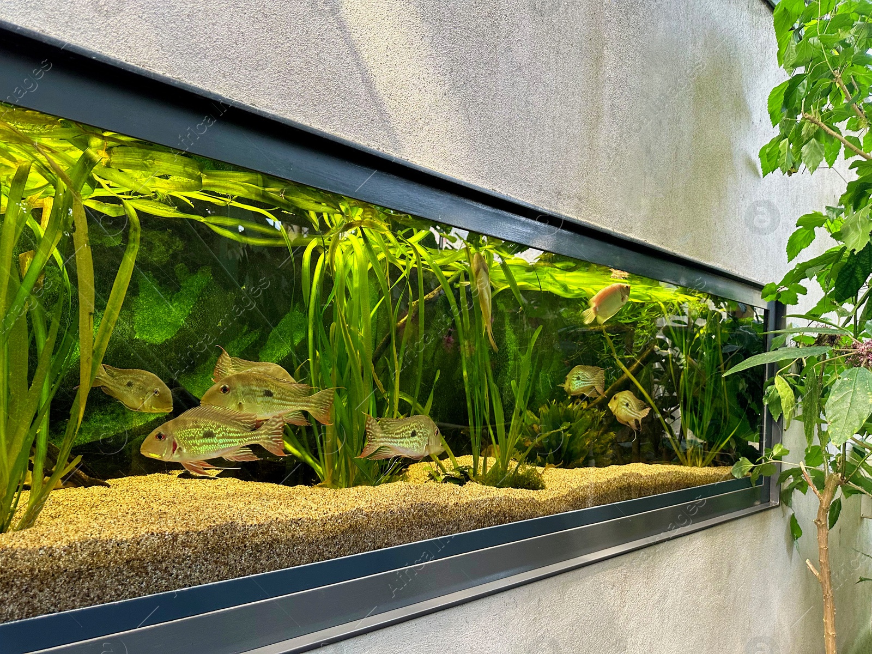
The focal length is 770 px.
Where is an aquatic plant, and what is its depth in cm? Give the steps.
Location: (701, 386)
Opposite edges: (689, 312), (713, 460)
Size in pixels = √((713 - 689)² + (460 - 312)²) = 150 px
Actual size ≈ 44.5 cm
Distance = focal length · actual size / size in pixels = 770 · 44.5 / 150 = 228.4 cm
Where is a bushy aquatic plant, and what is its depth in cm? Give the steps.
Location: (569, 435)
Opposite edges: (524, 429), (614, 441)
Size in pixels = √((614 - 524)² + (441 - 429)²) = 91 px
Actual size ≈ 20.9 cm
Distance = focal length · actual size / size in pixels = 770 · 20.9 / 91 = 176.8 cm
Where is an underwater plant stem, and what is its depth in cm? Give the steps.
Location: (648, 398)
Opposite edges: (603, 331), (686, 464)
Size in pixels = √((686 - 603)² + (464 - 331)²) = 157 px
Actual size ≈ 44.0 cm
Distance = focal length · actual size / size in pixels = 770 · 44.0 / 157 = 215.8 cm
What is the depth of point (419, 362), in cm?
144.5
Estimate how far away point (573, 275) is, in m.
1.787
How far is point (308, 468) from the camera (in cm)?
128.6
